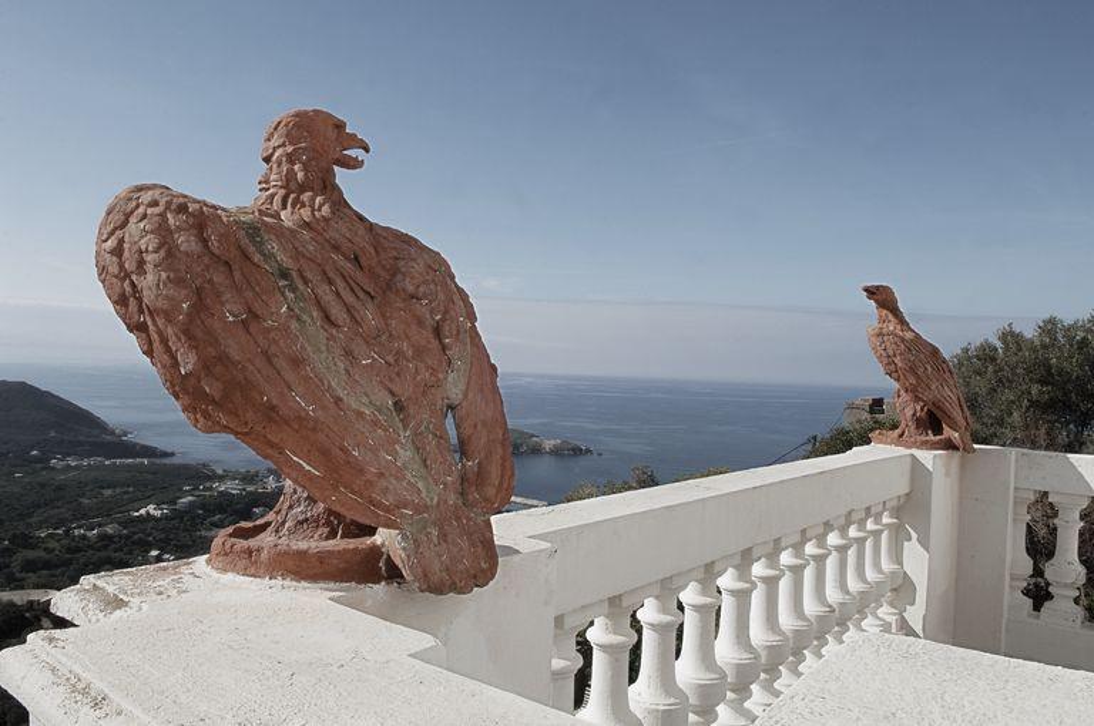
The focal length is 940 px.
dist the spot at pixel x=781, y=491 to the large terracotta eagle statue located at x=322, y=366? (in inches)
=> About 68.7 in
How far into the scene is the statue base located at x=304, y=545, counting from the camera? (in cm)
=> About 159.2 cm
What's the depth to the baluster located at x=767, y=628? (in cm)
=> About 270.3 cm
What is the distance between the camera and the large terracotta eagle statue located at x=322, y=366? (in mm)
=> About 1397 mm
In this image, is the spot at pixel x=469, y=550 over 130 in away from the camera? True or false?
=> False
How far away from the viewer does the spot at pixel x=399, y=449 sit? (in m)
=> About 1.461 m
